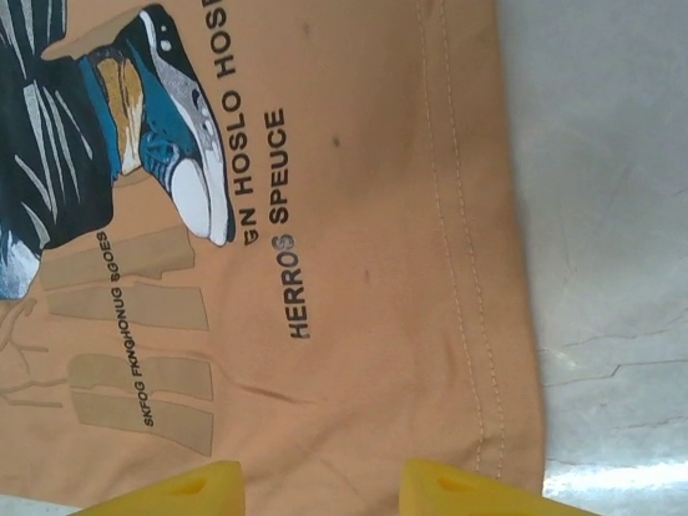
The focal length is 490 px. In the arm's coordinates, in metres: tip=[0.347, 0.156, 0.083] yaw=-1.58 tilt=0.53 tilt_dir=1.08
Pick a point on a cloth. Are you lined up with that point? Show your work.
Cloth: at (349, 339)
Spot straight below the gripper: (421, 367)
Offset right in the image ~ -0.024 m
Offset up in the image ~ 0.007 m
Image right, in the arm's axes = (cos(yaw), sin(yaw)) = (cos(-1.58), sin(-1.58)) = (-0.009, -1.000)
Image up, in the arm's axes = (-sin(yaw), cos(yaw)) = (1.000, -0.009)
Move = offset right * image right + offset up * image up = -0.024 * (-0.009, -1.000) + 0.007 * (1.000, -0.009) = (0.007, 0.024) m
New position = tip + move = (0.347, 0.156) + (0.007, 0.024) = (0.354, 0.180) m
Length of the move = sqrt(0.007**2 + 0.024**2) = 0.025 m
Lined up (within 0.02 m)? 0.025 >= 0.02, so no
